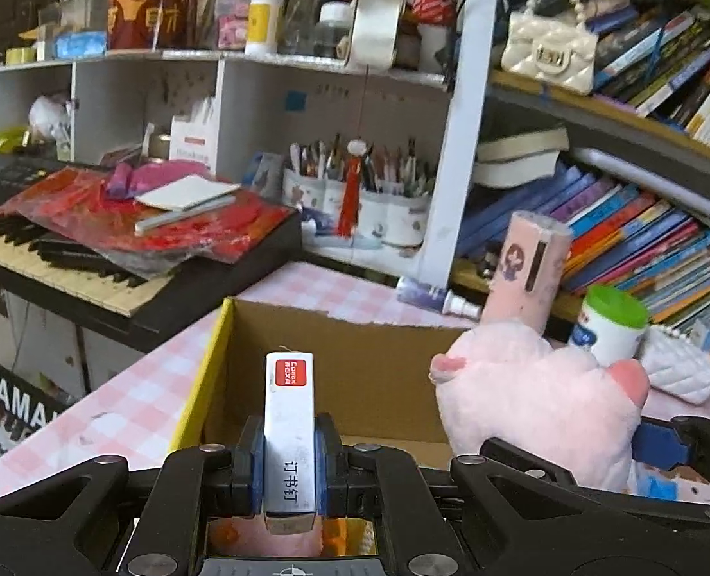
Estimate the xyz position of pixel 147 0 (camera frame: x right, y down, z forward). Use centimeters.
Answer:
(-35.0, -52.1, 68.3)

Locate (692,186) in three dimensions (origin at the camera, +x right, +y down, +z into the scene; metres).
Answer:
(0.542, -0.164, 0.613)

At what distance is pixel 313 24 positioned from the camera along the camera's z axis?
2.390 ft

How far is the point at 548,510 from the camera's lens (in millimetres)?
77

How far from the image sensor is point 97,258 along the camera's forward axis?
1.755 ft

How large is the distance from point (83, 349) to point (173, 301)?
755mm

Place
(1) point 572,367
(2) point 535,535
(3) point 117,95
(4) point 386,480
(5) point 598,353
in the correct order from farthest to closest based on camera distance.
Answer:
(3) point 117,95, (5) point 598,353, (1) point 572,367, (4) point 386,480, (2) point 535,535

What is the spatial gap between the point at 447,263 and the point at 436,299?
0.188 ft

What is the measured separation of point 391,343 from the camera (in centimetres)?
35.7

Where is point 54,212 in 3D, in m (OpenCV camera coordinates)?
(-0.432, -0.116, 0.593)

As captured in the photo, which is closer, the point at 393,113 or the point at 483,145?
the point at 483,145

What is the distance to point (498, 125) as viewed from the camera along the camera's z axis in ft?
2.248

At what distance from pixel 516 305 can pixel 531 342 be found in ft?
1.262

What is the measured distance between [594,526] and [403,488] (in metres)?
0.036

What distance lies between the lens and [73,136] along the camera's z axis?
2.894ft

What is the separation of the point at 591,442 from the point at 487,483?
9.0 centimetres

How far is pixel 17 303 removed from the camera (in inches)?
44.16

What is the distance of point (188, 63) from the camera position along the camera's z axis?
0.997 m

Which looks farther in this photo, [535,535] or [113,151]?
[113,151]

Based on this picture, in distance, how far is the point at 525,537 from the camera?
64 mm

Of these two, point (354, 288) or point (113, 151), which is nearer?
point (354, 288)

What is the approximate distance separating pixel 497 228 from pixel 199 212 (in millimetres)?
438

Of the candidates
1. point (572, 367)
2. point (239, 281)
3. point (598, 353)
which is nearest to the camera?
point (572, 367)
